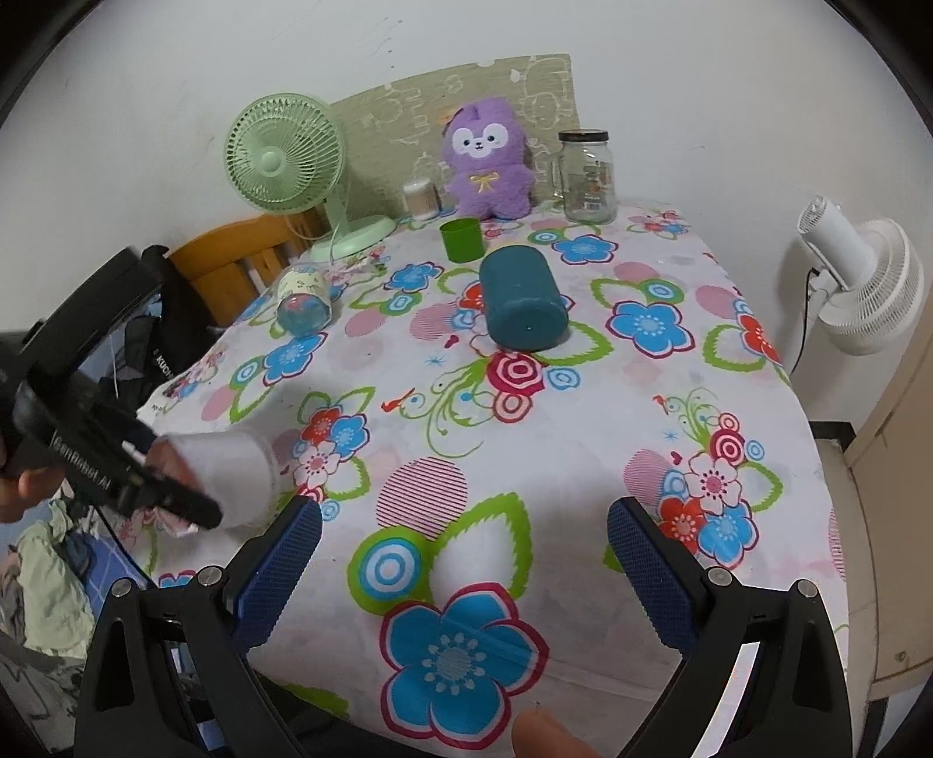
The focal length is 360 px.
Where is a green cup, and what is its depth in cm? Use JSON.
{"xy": [462, 239], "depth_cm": 41.3}
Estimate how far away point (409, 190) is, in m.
0.57
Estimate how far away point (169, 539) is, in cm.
22.2
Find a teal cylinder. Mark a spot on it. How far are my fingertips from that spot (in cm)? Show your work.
Where the fingertips would meet: pixel (466, 497), depth ≈ 12.9 cm
Teal cylinder: pixel (522, 301), depth ≈ 25.4 cm
Ahead = object depth - fingertip depth = 25.4 - 12.9 = 12.5 cm
Right of the fingertips ≈ 4.2 cm
Down from the fingertips ≈ -10.8 cm
Total distance = sqrt(ahead^2 + right^2 + down^2) = sqrt(12.5^2 + 4.2^2 + (-10.8)^2) = 17.0 cm
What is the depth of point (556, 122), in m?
0.46
